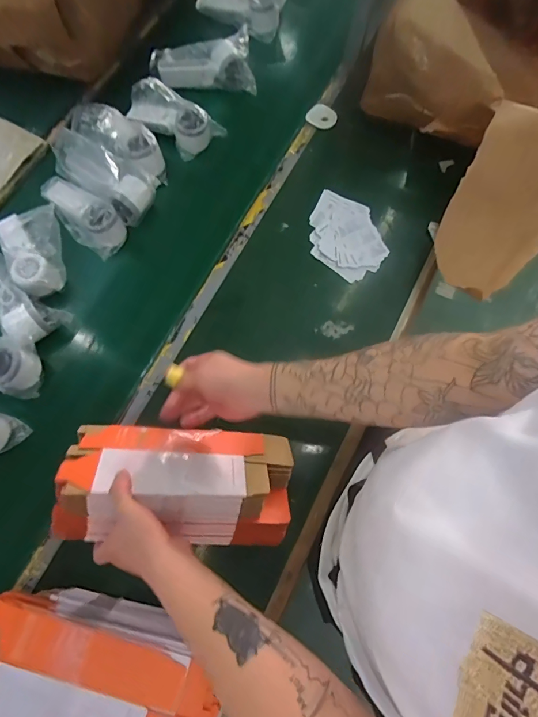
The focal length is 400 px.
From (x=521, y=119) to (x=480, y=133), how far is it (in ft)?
0.27

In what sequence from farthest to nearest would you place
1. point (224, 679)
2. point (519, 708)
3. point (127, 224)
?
point (127, 224), point (224, 679), point (519, 708)

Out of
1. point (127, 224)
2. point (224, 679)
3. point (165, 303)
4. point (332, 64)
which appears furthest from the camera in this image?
point (332, 64)

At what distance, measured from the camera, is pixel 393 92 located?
71.0 cm

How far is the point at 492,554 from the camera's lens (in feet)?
0.71

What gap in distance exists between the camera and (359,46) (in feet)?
2.57

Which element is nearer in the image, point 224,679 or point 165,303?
point 224,679

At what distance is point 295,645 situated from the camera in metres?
0.34

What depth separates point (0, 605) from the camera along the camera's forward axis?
47.4 cm

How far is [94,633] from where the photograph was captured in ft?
1.54

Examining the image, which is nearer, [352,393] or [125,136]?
[352,393]

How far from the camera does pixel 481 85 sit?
0.64 metres

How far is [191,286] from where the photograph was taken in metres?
0.84

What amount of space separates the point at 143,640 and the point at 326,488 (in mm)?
310

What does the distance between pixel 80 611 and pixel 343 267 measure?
2.074 feet

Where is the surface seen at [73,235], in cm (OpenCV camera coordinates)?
(-34.1, -21.4, 70.2)

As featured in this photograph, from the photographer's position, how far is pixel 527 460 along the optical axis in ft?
0.76

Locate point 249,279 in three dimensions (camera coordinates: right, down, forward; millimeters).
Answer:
(-34, -136, 699)

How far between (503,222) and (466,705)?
2.148 feet

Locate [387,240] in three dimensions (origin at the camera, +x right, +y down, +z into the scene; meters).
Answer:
(0.214, -0.212, 0.726)

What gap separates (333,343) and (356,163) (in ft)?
1.36

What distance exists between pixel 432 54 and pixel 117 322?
684 millimetres

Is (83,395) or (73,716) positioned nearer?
(73,716)
